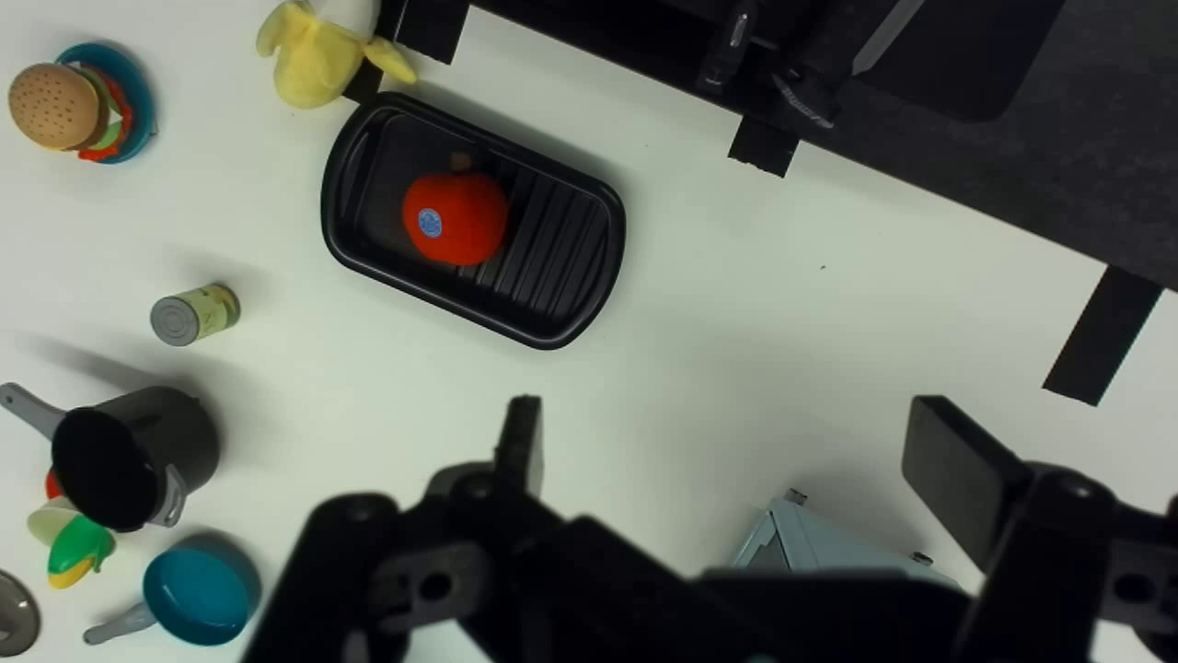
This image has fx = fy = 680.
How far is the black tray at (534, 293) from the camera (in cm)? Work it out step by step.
True size: about 25.6 cm
Opposite edges: (328, 160), (612, 285)
Size in the image = sqrt((612 - 328)^2 + (285 - 160)^2) = 310 px
Distance = focal length * true size / size in the image = 680 * 25.6 / 310 = 56.2 cm
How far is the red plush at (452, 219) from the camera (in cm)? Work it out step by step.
True size: about 7.9 cm
Opposite edges: (403, 219), (506, 219)
Size in the image = 506 - 403 = 103 px
Distance = focal length * true size / size in the image = 680 * 7.9 / 103 = 52.2 cm
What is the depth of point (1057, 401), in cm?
58.5
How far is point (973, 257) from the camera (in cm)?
56.1
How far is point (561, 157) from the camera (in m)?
0.564
